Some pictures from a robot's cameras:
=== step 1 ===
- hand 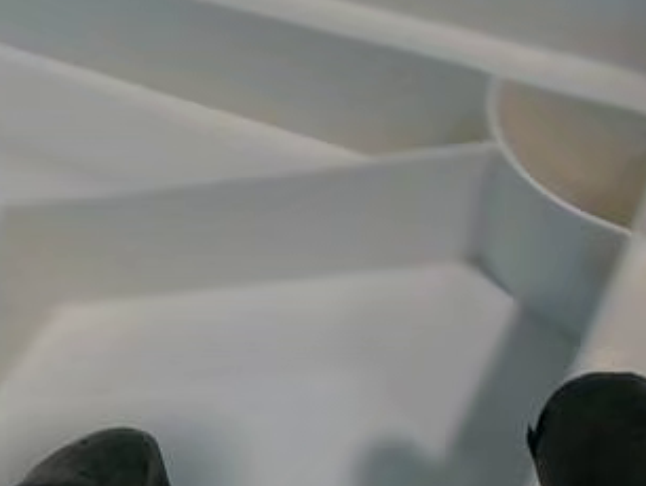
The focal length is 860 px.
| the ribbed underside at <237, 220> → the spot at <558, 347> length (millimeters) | 70 |
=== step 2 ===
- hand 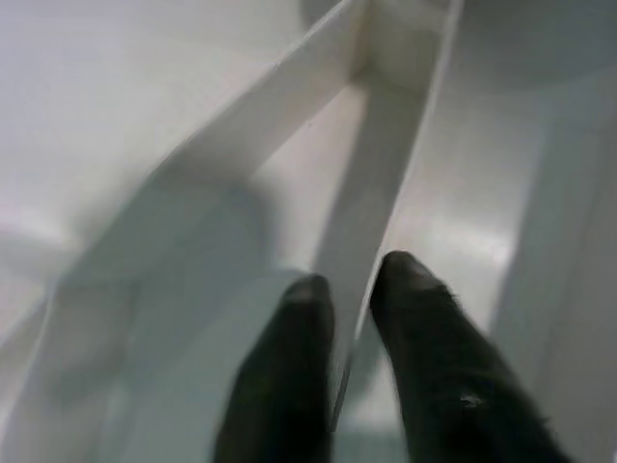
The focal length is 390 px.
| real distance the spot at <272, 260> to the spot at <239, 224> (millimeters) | 18 |
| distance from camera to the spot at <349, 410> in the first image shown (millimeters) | 165 |
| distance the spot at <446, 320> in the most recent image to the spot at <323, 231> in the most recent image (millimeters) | 68 |
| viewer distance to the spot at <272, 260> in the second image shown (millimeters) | 131 |
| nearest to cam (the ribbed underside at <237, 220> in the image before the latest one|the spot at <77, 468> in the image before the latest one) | spot at <77, 468> in the image before the latest one |
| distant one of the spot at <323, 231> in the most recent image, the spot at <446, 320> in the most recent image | spot at <323, 231> in the most recent image |
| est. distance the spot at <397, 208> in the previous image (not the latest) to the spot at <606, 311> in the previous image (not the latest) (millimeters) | 46 |
